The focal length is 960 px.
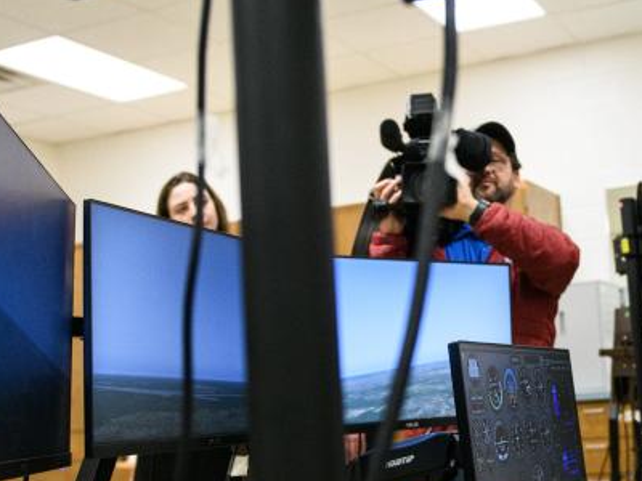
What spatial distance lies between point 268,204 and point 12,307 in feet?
1.81

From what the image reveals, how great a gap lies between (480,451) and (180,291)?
42 cm

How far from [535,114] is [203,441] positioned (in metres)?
5.17

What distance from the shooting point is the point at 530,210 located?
5.19 m

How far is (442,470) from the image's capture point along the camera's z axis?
1231mm

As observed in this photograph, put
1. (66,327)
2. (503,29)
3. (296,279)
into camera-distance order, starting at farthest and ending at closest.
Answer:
1. (503,29)
2. (66,327)
3. (296,279)

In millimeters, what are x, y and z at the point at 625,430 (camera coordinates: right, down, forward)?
(1451, 910, 4395)

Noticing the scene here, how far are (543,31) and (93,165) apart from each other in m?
3.74

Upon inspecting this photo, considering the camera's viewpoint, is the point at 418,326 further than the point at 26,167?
No

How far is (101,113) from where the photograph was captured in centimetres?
713

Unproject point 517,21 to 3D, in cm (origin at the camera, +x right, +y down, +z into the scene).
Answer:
(114, -127, 553)

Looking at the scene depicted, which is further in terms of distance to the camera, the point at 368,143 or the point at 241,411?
the point at 368,143

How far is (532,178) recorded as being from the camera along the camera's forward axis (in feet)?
19.7

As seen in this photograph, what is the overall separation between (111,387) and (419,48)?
16.8 ft

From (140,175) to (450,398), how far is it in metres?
6.18

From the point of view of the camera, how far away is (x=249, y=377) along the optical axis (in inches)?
16.8

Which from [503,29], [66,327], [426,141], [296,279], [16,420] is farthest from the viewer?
[503,29]

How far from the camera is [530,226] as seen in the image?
2.08 meters

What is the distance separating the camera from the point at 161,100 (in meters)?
6.86

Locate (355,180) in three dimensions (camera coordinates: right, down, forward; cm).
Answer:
(24, -40, 653)

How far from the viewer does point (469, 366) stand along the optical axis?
106 centimetres

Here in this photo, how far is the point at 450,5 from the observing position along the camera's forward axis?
0.48m

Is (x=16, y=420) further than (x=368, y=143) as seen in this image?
No
